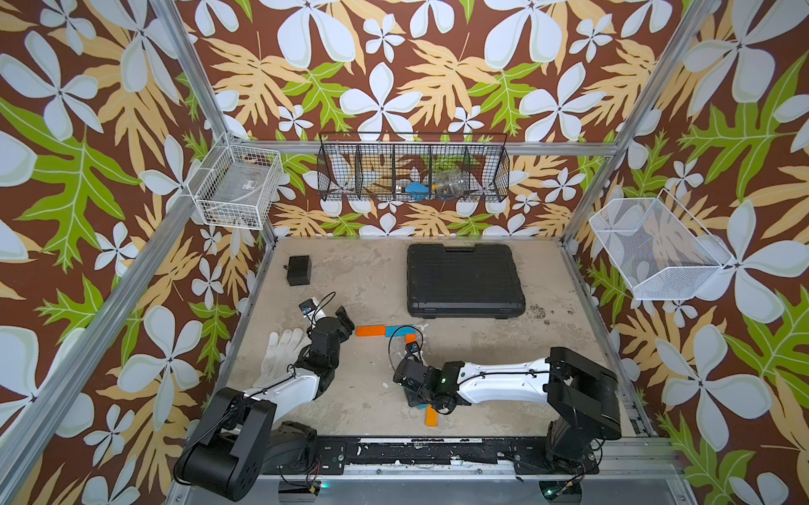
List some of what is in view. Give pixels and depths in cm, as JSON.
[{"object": "black plastic tool case", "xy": [480, 280], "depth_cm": 100.8}, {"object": "small black box", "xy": [298, 268], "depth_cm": 108.7}, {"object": "blue object in basket", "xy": [417, 190], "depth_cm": 96.4}, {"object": "white mesh basket", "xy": [660, 252], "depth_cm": 81.2}, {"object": "white wire basket", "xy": [234, 191], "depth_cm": 86.1}, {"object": "black wire basket", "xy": [358, 166], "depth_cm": 97.8}]
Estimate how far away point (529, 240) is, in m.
1.26
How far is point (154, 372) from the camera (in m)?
0.69
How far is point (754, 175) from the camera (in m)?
0.59
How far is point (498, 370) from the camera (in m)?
0.55
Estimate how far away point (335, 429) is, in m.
0.80
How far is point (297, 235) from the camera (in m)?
1.27
